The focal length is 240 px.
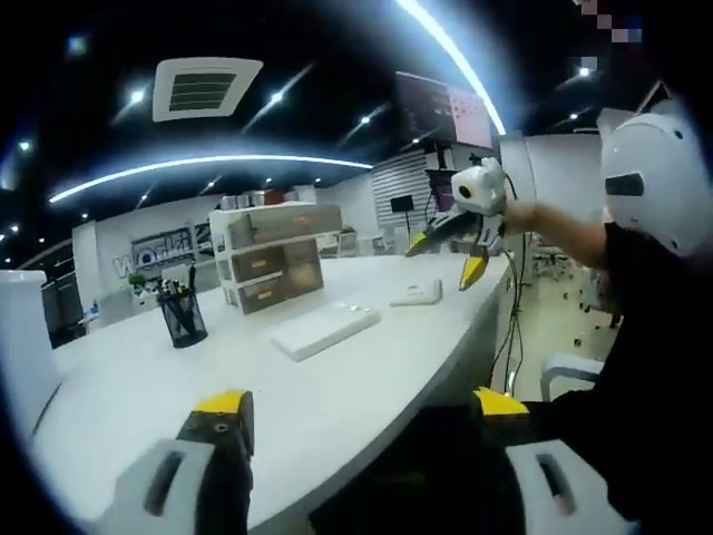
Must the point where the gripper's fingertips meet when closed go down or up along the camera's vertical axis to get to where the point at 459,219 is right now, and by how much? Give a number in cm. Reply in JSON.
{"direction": "up", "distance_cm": 15.2}

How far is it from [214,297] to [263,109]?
290.6 cm

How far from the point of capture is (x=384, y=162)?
536.5cm

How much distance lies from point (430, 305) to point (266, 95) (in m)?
3.128

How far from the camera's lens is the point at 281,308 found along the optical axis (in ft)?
1.592

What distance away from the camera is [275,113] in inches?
99.18

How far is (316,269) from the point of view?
0.596 meters

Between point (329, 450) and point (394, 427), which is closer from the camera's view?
point (329, 450)

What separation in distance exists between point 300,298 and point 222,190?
5577 mm

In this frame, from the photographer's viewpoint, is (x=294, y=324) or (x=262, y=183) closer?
(x=294, y=324)

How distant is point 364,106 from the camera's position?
287.0 cm

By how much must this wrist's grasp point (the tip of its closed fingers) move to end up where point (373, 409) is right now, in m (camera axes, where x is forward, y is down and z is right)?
(0.044, 0.051, 0.013)

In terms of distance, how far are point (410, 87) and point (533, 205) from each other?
2.799 ft

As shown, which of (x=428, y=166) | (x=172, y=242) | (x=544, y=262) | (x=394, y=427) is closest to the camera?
(x=394, y=427)

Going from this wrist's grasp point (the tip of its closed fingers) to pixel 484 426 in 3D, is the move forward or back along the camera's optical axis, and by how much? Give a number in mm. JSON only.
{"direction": "back", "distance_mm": 57}

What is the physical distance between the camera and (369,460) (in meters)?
0.132

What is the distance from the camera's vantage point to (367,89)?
2420 millimetres

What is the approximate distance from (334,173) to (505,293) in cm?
589.6

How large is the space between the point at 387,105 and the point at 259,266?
370.2cm

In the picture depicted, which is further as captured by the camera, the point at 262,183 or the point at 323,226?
the point at 262,183

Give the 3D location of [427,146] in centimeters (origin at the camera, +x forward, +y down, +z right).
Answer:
(472.4, -319.5, 155.8)

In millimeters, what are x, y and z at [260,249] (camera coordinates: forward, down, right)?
(470, -71, -217)

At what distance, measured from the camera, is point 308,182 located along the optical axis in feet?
18.880

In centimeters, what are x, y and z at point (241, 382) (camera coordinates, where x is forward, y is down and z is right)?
(22.3, 11.3, -13.5)

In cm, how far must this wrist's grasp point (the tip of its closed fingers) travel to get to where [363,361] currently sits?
12.5

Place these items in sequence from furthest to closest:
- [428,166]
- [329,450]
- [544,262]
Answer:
[428,166] → [544,262] → [329,450]

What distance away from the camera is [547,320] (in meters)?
1.502
